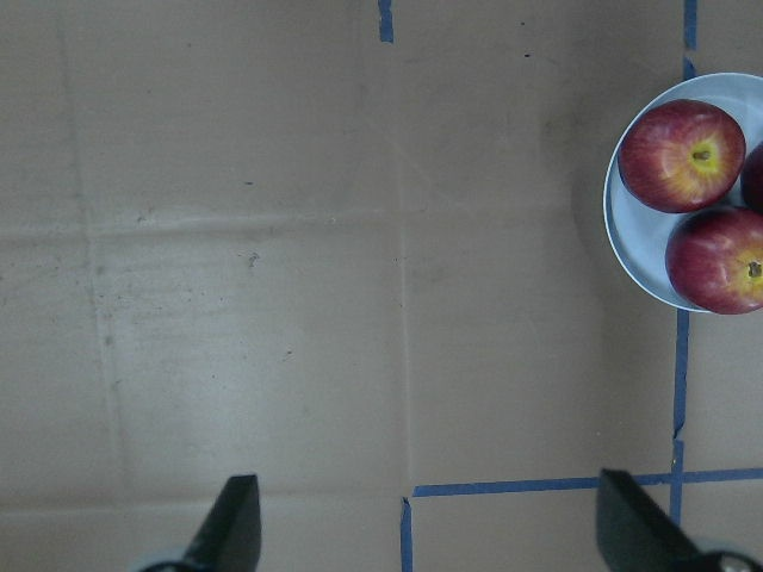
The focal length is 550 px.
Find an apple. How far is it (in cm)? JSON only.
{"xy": [682, 151], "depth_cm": 36.8}
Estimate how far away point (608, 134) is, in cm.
43.6
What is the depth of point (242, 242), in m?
0.446
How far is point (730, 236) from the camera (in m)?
0.387
